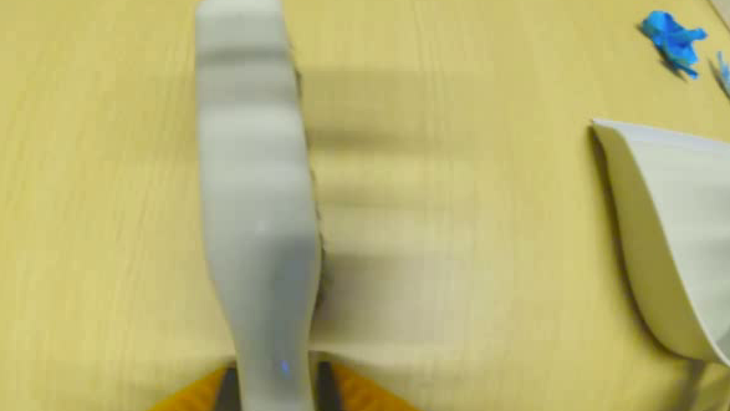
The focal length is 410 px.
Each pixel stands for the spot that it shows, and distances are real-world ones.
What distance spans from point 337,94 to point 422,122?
48 millimetres

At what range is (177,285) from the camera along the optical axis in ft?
0.528

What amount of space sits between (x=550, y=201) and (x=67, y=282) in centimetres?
25.8

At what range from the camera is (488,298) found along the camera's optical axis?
18.5 centimetres

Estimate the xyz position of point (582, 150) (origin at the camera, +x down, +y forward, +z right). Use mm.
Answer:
(-36, 217, 138)

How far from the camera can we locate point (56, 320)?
14.4 cm

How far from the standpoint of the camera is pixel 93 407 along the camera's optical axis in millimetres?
136

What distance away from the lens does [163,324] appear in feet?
0.509

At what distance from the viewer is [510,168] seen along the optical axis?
20.5 cm

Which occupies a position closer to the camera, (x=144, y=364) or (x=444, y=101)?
(x=144, y=364)

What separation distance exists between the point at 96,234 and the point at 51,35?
0.173 meters

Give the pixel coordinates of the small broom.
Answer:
(256,240)

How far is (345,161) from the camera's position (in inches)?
7.52

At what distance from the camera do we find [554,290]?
191mm

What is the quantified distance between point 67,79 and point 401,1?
21.9cm

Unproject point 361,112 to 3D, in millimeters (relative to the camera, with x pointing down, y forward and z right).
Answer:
(-54, 199, -1)
